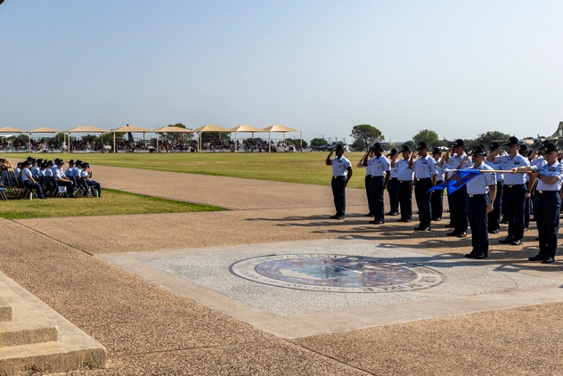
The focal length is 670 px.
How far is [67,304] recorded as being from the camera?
22.8ft

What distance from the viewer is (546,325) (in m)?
6.51

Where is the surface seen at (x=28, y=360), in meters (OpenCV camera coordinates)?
(-1.85, 1.26, 4.82)

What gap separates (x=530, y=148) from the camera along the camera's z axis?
1823 cm

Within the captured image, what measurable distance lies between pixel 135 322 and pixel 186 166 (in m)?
40.3

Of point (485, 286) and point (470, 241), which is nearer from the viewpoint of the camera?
point (485, 286)

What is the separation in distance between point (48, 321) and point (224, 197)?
15878 mm

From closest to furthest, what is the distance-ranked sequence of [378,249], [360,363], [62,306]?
[360,363], [62,306], [378,249]

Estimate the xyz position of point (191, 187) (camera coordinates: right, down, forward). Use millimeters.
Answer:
(-3430, -14, 25538)

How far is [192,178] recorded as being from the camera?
1234 inches

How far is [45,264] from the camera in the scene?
9240 mm

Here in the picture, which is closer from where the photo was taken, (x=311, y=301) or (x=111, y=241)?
(x=311, y=301)

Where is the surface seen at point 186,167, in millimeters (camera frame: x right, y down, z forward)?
(-6153, -1293, 43227)

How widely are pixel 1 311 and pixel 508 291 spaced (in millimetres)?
5658

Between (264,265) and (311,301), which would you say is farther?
(264,265)

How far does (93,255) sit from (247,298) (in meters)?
3.67

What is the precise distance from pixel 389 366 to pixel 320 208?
13.0m

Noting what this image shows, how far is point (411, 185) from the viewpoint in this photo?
15.3 m

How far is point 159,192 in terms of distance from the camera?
2311 centimetres

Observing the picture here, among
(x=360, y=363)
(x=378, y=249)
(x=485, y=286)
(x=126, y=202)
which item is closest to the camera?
(x=360, y=363)

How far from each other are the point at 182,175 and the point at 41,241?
22.3 m

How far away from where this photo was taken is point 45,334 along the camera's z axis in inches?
205

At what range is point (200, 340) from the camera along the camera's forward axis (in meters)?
5.76
